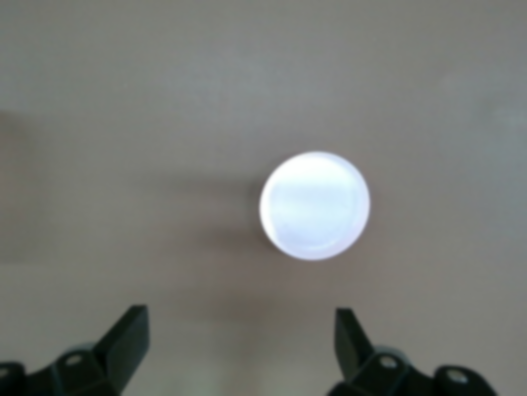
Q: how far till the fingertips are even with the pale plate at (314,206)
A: Around 0.387 meters to go.
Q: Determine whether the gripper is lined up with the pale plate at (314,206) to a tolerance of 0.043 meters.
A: nope
